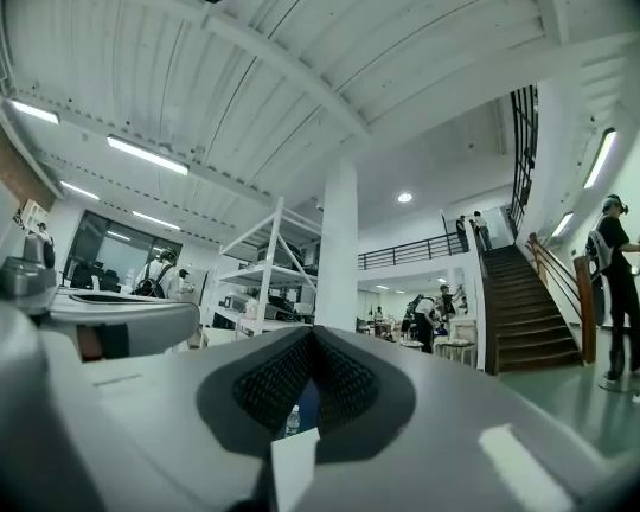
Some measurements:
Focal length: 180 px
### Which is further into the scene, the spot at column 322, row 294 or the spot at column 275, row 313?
The spot at column 275, row 313 is farther.

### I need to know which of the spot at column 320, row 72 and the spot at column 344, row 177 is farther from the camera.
The spot at column 344, row 177 is farther.

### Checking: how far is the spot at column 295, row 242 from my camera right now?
I'd estimate 2.02 m.

